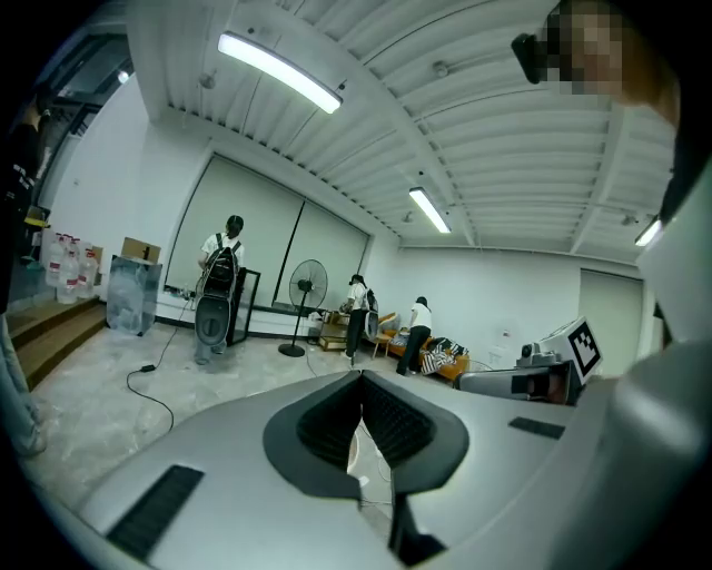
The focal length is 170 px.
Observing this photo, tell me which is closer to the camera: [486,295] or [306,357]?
[306,357]

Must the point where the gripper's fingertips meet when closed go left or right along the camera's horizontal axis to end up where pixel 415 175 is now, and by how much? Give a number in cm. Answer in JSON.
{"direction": "right", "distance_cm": 76.1}

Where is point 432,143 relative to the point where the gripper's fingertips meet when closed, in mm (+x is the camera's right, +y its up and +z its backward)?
(783, 1682, -1351)

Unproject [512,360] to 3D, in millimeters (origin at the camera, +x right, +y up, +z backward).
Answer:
(2663, -1282, -2247)

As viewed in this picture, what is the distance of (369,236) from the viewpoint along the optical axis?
13.327 feet

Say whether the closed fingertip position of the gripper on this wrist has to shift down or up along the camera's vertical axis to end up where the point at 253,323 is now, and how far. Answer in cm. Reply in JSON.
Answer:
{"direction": "down", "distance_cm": 52.0}

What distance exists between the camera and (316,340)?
125.63 inches

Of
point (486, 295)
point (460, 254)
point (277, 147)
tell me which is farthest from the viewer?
point (460, 254)

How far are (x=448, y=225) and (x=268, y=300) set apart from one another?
10.970 feet

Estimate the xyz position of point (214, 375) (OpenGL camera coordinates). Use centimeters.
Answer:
(-143.4, -85.6, -121.2)

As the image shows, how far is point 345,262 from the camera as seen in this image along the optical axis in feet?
12.308

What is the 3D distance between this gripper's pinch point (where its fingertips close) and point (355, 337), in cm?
290.1

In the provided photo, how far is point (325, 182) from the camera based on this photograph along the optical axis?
2821 mm

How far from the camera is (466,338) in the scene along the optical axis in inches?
116.77

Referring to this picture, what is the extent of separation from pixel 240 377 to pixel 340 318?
7.304ft

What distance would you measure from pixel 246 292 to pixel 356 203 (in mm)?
2690

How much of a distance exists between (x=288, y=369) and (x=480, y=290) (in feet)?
11.877

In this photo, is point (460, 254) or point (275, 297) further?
point (460, 254)

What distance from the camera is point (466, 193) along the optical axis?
203.6 centimetres

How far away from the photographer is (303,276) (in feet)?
7.883

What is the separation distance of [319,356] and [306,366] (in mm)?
472

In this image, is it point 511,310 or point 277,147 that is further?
point 511,310

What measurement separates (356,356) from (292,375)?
1.468 meters

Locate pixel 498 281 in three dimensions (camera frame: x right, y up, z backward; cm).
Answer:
(269.3, 13.3, -276.9)

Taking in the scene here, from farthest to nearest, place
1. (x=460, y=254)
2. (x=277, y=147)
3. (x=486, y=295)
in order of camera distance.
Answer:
(x=460, y=254) > (x=486, y=295) > (x=277, y=147)

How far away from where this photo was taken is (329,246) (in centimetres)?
342.7

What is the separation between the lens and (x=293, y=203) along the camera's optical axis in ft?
9.087
